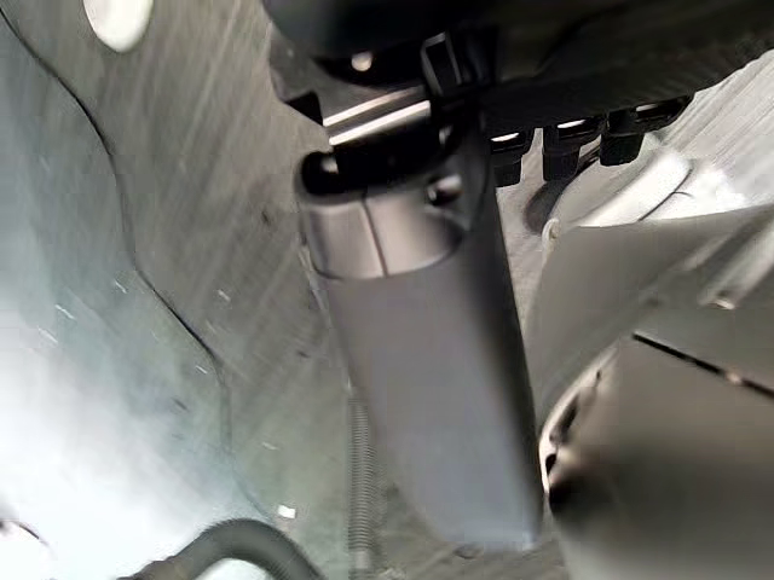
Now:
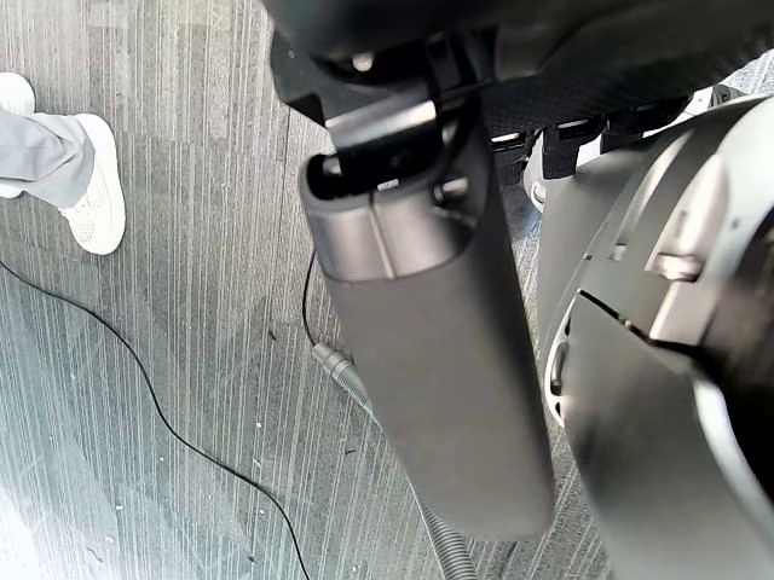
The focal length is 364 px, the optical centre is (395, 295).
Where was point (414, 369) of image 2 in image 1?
moved
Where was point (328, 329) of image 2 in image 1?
hidden
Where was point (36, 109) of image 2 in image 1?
out of view
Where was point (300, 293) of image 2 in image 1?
hidden
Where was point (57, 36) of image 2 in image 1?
out of view
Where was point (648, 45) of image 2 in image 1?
on the gripper
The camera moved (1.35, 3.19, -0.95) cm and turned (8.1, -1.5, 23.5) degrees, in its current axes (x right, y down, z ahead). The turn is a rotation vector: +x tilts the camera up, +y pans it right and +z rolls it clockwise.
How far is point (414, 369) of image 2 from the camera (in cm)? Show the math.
Same point in image 1: it moved, so can't triangulate
Depth ≈ 5.2 cm
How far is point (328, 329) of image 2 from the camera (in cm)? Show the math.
Same point in image 1: hidden, so can't triangulate
Depth ≈ 69.5 cm
